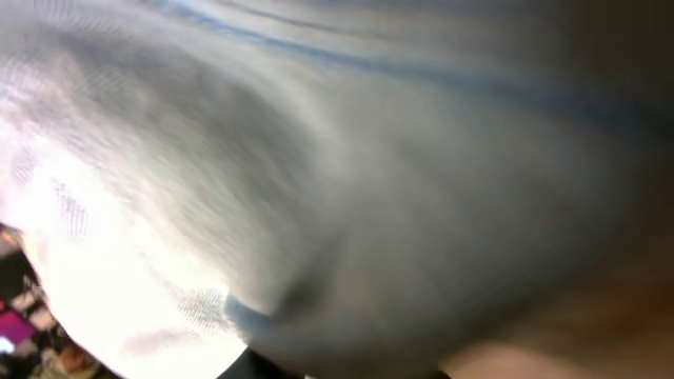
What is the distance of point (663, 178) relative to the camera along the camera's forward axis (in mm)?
52

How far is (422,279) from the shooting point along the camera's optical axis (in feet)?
0.245

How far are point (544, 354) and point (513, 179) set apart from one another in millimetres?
40

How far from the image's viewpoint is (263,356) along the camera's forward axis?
0.061 m

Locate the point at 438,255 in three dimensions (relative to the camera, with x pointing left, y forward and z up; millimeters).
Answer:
(-22, 71, -14)

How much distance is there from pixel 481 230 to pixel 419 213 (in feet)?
0.040

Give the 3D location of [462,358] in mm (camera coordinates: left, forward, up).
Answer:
(-30, 80, -40)

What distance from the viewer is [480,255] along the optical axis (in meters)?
0.068

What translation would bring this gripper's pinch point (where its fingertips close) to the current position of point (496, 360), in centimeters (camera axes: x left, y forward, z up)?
(-3.7, -1.8, -0.4)

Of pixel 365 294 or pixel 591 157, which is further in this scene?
pixel 365 294

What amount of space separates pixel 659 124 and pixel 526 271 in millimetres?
31

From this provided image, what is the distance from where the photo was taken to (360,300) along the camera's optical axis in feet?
0.265

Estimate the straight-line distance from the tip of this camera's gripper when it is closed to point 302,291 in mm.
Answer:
18

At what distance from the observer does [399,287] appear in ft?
0.255

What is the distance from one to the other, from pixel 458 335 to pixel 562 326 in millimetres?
20

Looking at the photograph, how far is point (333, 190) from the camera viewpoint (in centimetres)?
7.8

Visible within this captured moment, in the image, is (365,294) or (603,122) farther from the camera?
(365,294)

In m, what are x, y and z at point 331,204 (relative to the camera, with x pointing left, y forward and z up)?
(0.001, 0.079, -0.004)

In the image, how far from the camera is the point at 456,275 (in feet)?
0.233

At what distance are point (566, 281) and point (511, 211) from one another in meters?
0.017

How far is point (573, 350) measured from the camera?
6.9 centimetres

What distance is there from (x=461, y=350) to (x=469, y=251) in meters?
0.027
